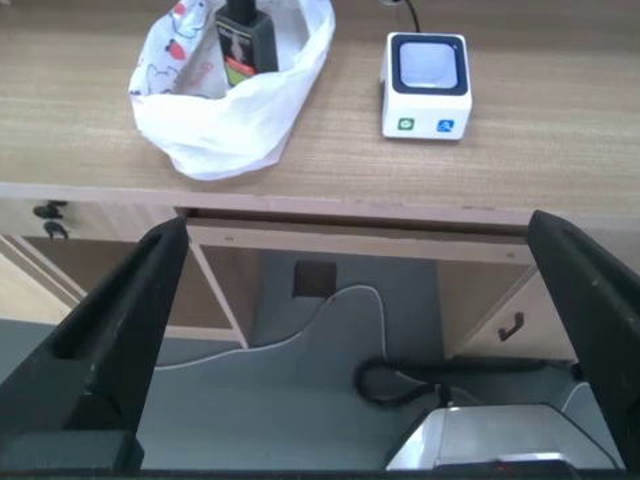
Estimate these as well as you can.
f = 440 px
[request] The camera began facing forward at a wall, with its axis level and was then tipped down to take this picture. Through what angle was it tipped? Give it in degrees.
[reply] 59
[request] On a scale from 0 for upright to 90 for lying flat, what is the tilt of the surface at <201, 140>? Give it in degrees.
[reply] 16
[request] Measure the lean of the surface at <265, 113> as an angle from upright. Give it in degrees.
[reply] 14
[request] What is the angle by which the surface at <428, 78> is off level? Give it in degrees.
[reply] 6
